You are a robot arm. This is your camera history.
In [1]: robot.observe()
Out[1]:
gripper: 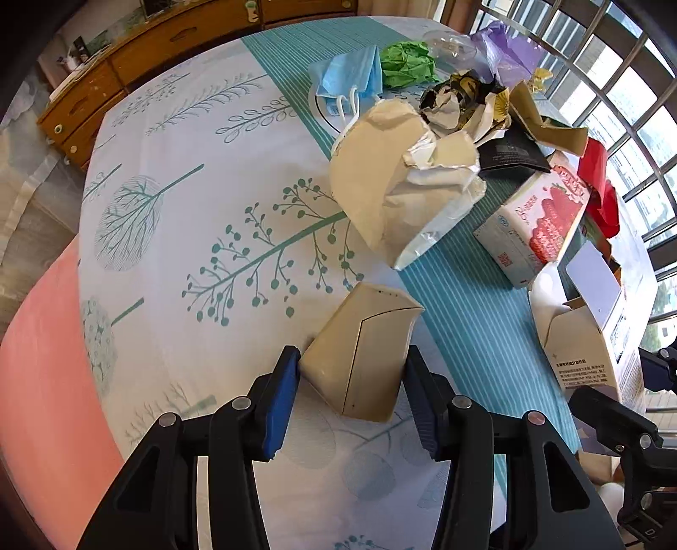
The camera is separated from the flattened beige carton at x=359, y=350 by 0.101 metres.
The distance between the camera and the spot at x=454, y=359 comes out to 0.138 metres.
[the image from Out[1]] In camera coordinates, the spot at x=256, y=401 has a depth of 0.080 metres.
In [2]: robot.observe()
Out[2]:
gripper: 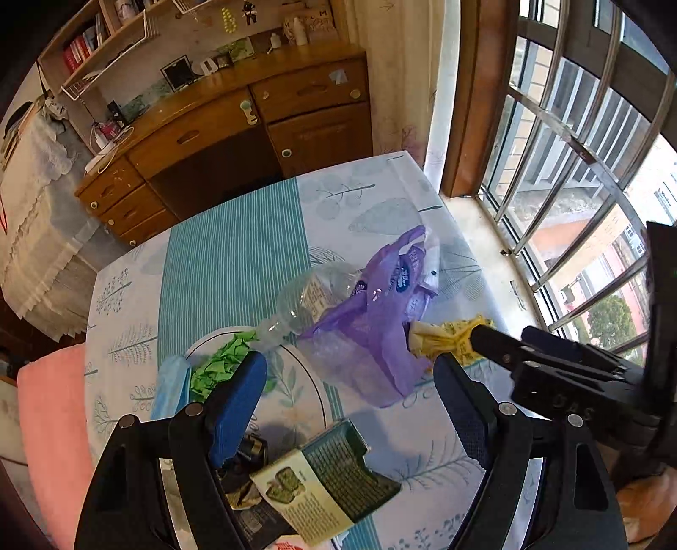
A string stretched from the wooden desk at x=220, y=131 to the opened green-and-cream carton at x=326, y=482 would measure 0.889 metres.
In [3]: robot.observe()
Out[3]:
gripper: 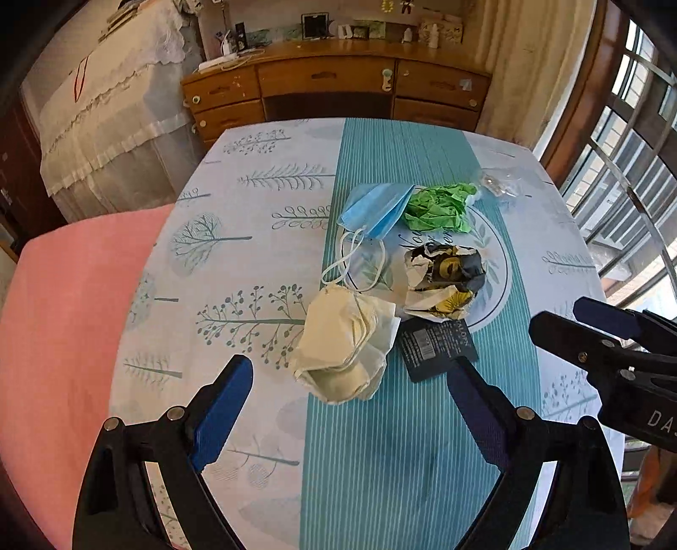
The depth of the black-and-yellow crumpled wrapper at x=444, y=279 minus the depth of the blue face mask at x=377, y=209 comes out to -0.051 metres.
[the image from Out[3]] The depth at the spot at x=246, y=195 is 0.319 metres.
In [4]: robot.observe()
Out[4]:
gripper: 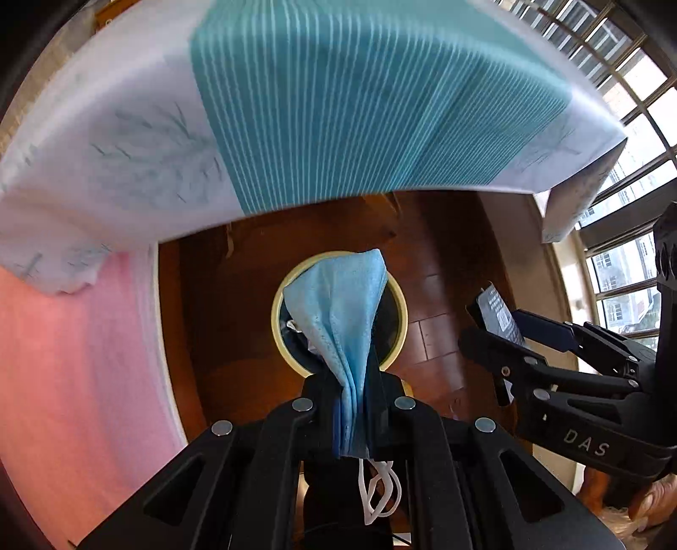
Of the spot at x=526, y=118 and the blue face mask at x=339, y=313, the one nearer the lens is the blue face mask at x=339, y=313.
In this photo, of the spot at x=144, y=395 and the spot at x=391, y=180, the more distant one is the spot at x=144, y=395.
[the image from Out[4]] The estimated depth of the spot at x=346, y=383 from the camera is 0.089 metres.
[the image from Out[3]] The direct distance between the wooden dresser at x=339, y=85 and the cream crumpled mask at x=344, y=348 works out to 0.945 metres.
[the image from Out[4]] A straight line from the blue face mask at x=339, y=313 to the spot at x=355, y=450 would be 0.054 metres long.
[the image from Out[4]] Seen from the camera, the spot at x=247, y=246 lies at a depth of 0.687 metres.
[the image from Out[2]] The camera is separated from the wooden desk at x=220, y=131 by 0.633 metres.
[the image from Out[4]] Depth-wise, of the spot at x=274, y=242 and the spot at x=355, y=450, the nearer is the spot at x=355, y=450.
